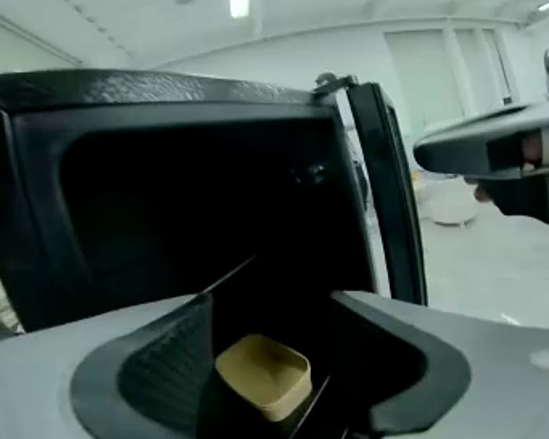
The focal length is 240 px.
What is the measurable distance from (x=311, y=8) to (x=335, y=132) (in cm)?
364.3

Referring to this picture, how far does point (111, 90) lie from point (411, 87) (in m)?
4.604

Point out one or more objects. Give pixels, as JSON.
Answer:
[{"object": "small tan rounded-square container", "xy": [264, 373]}]

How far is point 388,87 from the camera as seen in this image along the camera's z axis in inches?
134.03

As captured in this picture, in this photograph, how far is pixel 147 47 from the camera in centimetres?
251.1

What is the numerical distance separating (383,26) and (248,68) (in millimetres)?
2538

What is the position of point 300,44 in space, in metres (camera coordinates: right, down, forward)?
(0.417, -2.655, 3.103)

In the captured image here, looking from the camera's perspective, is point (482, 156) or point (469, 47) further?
point (469, 47)

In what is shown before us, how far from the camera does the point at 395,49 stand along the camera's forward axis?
325.2 centimetres

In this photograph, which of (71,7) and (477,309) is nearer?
(477,309)

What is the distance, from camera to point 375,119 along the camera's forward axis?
0.293 m

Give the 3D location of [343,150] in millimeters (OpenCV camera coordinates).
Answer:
(98, -95, 324)

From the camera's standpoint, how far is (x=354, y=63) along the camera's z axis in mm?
3262

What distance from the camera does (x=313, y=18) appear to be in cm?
286.3

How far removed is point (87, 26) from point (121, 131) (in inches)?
120.92

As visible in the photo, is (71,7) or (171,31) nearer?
(71,7)

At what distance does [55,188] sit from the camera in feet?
0.247

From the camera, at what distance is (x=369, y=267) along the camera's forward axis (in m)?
0.366
